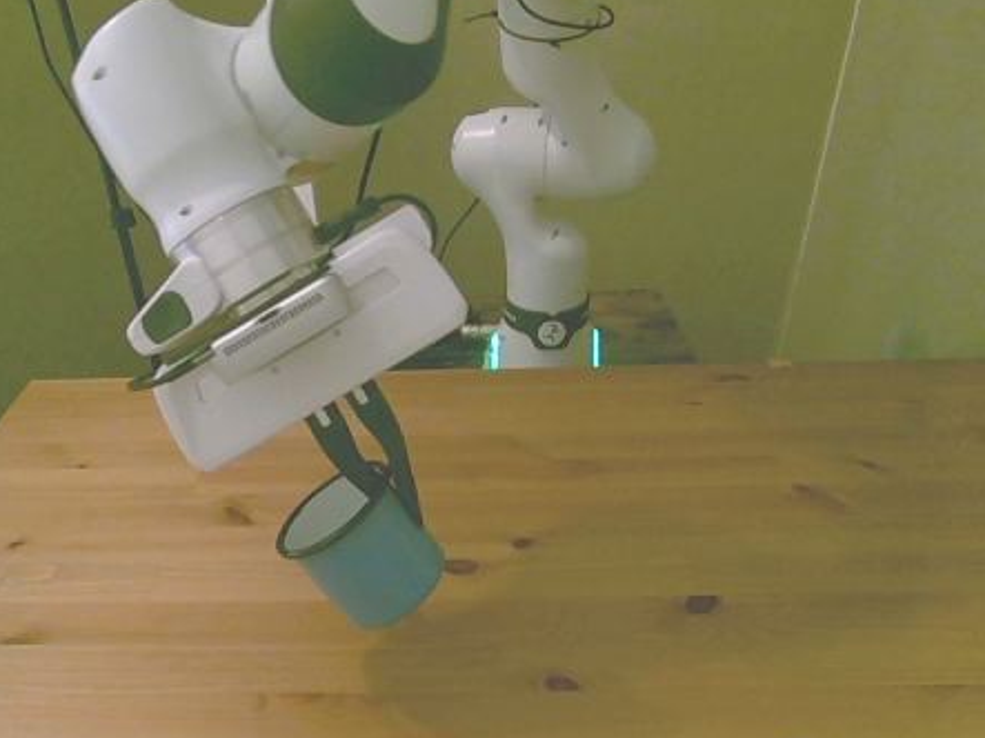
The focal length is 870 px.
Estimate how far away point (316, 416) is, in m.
0.551
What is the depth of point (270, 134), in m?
0.535
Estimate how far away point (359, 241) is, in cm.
53.7
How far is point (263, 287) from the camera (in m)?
0.502
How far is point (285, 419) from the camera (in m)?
0.544
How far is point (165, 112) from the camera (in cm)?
48.1
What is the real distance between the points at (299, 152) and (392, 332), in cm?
12.7
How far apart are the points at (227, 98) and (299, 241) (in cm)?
8.9
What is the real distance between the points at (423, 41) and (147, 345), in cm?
23.5
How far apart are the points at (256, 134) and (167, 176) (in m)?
0.061
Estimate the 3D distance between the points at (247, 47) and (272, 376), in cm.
19.8
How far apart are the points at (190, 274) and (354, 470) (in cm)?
15.7
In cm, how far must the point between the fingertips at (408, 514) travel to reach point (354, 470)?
4.9
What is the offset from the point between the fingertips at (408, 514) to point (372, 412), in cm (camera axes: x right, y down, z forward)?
-2.2, -6.7, -2.6
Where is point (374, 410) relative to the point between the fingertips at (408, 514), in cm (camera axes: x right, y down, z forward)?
-2.1, -6.9, -2.6
